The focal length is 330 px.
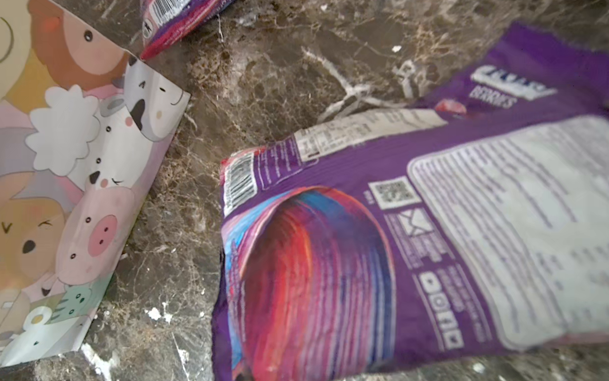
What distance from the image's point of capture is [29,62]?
0.457ft

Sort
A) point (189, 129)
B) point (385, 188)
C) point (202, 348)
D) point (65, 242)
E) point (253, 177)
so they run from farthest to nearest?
point (189, 129) > point (202, 348) > point (65, 242) > point (253, 177) > point (385, 188)

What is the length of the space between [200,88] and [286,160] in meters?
0.122

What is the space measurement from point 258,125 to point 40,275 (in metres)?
0.156

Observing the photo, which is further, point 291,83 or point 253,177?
point 291,83

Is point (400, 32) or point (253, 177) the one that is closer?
point (253, 177)

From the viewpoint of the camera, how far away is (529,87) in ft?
0.533

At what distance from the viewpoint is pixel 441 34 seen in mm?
190

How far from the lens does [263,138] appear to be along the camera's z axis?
0.215m

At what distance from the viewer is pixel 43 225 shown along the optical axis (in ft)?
0.535

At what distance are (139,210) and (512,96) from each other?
0.769ft

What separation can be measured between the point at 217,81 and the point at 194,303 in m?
0.147

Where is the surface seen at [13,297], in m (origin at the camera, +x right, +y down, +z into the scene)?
(-0.164, 0.056, 0.164)

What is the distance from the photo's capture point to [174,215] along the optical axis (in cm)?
22.9

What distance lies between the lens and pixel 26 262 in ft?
0.531

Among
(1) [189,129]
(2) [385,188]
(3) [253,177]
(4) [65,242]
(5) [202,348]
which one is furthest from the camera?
(1) [189,129]

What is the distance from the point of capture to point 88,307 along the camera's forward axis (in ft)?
0.735

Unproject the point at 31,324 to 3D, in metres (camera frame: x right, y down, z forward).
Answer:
(-0.172, 0.079, 0.184)

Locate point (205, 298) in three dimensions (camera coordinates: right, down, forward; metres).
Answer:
(-0.066, 0.067, 0.211)

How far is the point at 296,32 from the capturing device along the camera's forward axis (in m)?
0.220

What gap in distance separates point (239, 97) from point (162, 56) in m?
0.086

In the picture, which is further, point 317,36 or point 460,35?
point 317,36

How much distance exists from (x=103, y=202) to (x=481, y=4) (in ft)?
0.779
